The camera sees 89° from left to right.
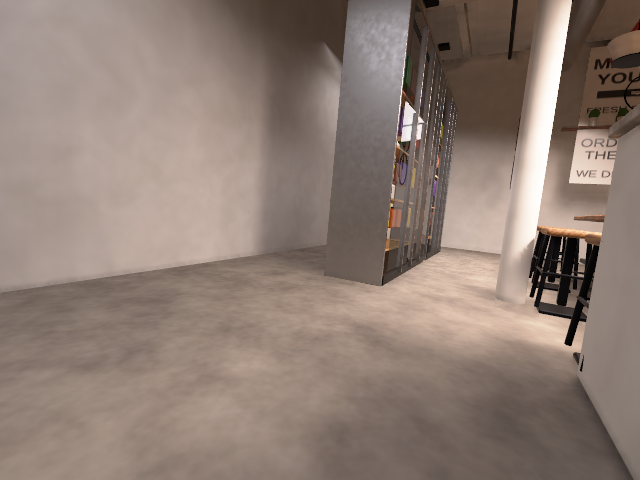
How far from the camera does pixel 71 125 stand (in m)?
2.04

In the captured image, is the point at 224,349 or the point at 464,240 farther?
the point at 464,240

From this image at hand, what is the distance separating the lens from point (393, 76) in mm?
2632

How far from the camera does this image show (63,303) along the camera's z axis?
5.773 ft

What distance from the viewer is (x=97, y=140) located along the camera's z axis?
2.18m

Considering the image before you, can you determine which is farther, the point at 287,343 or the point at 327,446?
the point at 287,343

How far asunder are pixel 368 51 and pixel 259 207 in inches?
76.41

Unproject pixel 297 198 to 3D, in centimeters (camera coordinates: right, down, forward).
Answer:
(-30.9, -57.0, 446.9)

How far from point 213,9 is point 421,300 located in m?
3.04

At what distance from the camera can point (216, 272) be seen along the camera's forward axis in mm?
2781

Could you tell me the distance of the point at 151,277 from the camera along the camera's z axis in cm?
244.1

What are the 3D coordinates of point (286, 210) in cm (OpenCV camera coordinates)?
(-43.9, -38.7, 426.9)

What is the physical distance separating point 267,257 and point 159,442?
2.92m

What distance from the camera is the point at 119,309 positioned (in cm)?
174.2

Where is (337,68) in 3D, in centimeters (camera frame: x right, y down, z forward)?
(26.9, -264.1, 501.4)

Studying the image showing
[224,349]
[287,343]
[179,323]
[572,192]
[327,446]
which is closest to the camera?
[327,446]

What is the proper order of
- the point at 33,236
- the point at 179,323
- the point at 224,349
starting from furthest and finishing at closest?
the point at 33,236
the point at 179,323
the point at 224,349

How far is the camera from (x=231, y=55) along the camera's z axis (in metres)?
3.12

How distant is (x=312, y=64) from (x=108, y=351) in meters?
4.24

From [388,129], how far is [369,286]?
1.31 metres

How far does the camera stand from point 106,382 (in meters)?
1.08

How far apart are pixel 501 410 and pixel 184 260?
261.8cm

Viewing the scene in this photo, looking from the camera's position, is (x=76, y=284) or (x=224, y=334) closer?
(x=224, y=334)
